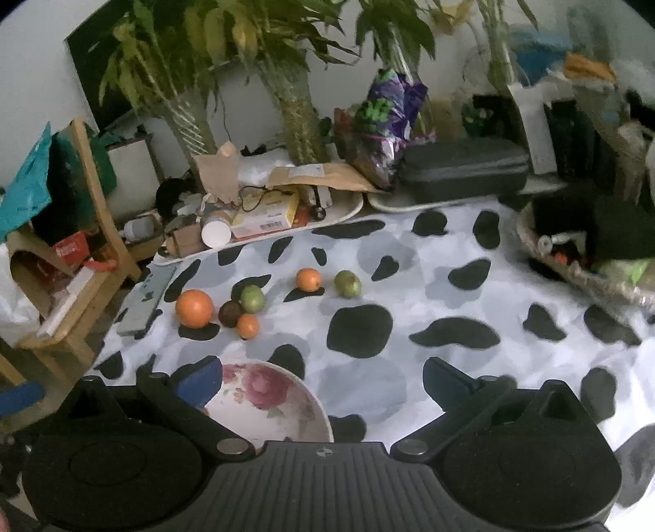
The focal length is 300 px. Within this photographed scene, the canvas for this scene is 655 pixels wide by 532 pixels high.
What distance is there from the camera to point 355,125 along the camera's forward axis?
1.583 ft

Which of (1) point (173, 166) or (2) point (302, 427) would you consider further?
(1) point (173, 166)

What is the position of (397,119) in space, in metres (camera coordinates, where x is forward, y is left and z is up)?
(0.446, -0.121, 0.274)

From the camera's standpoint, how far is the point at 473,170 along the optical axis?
38.8cm

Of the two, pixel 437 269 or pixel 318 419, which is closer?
pixel 318 419

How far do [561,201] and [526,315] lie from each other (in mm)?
165

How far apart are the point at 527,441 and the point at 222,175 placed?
60.5 centimetres

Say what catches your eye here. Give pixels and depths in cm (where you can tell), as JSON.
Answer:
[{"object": "green fruit", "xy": [252, 299], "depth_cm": 37.3}, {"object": "dark fruit", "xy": [230, 313], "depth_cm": 36.8}, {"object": "basket", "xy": [581, 270]}, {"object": "floral plate", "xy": [287, 405], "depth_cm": 25.8}]

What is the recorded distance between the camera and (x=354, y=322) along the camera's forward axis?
324 millimetres

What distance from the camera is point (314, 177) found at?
1.533 ft

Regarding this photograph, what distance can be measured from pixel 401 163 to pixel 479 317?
29.8cm

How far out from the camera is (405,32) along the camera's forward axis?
1.371 feet

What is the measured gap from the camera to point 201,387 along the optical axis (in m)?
0.102

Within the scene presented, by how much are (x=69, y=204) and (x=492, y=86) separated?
4.074 feet

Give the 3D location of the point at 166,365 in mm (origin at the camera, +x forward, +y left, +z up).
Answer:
(335, 195, -100)

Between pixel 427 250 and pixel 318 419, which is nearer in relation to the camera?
pixel 318 419

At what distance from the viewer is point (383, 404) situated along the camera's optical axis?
0.785 feet

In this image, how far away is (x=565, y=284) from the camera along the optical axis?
26.6 cm
